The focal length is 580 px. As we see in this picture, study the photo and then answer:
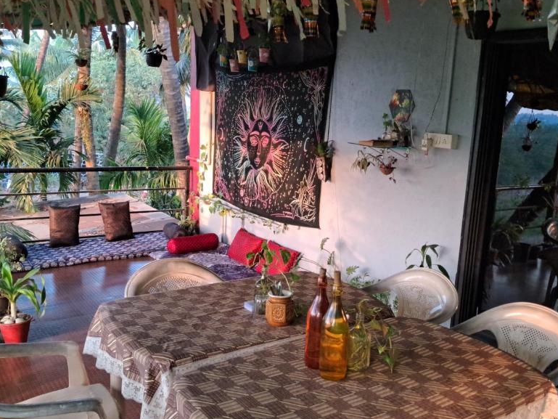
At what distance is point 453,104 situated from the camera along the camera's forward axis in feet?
12.3

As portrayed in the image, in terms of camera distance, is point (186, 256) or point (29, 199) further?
point (29, 199)

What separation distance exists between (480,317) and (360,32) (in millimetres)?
2550

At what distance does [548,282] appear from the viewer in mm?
3639

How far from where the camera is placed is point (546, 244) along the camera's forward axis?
362 cm

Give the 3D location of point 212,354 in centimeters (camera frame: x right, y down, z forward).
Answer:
(-24, 52, 209)

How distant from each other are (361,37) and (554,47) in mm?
1524

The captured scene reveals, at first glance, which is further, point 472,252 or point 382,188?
point 382,188

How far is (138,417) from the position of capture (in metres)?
3.07

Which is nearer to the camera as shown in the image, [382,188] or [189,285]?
[189,285]

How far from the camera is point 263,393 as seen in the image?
5.98 ft

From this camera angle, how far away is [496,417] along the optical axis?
1776 millimetres

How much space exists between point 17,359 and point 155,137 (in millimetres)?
6930

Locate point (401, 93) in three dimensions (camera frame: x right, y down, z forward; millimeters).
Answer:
(859, -811, 4095)

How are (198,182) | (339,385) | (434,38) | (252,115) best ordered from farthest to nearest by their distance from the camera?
1. (198,182)
2. (252,115)
3. (434,38)
4. (339,385)

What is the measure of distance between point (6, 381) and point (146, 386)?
6.47ft

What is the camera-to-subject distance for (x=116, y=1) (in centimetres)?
211

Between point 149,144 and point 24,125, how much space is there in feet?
8.93

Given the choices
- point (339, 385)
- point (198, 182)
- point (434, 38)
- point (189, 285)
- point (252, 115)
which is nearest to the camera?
point (339, 385)

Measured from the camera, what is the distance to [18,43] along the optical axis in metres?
16.3

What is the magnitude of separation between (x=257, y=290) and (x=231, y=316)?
0.17 m

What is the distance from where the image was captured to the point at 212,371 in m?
1.96

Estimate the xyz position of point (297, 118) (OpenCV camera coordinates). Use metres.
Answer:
(0.17, -0.79, 5.13)
